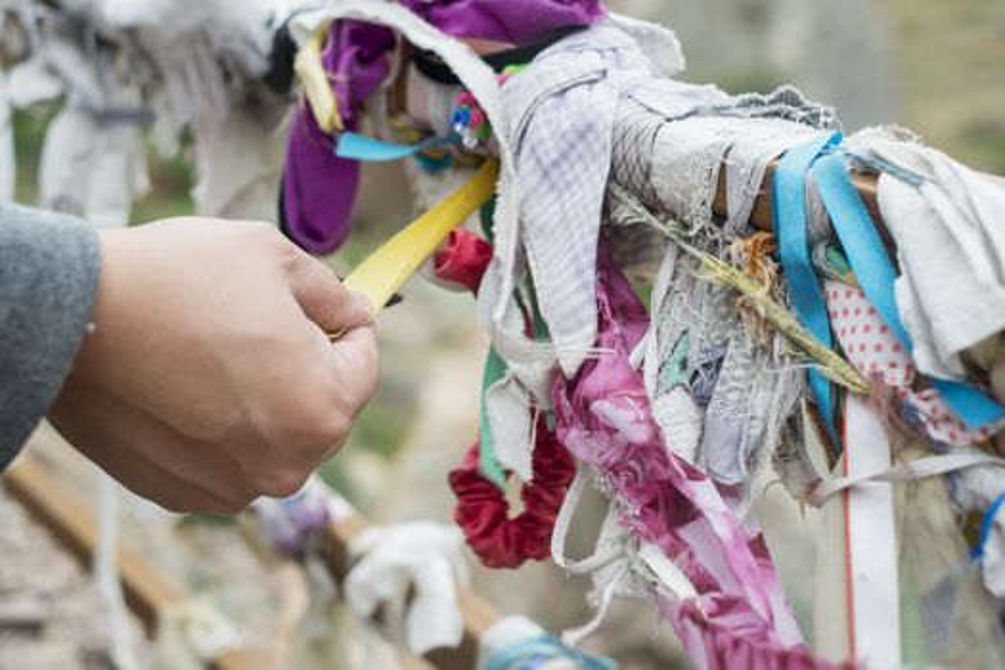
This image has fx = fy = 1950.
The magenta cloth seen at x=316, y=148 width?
1.1 inches

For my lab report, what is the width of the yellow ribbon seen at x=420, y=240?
0.5 inches

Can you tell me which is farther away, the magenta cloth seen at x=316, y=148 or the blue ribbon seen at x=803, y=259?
the magenta cloth

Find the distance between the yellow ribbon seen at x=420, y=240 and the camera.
25.7 inches

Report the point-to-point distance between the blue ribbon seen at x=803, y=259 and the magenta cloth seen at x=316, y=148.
10.5 inches

